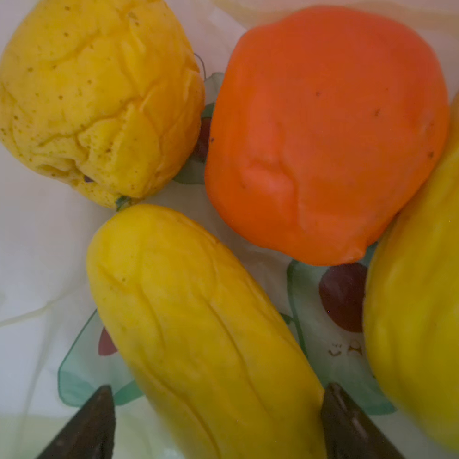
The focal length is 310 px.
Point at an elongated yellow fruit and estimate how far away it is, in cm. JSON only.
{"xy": [210, 358], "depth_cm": 8.9}
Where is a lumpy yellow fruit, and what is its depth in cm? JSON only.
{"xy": [94, 89], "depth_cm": 9.0}
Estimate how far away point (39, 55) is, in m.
0.091
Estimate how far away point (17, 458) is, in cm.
13.8
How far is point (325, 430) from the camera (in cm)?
9.0
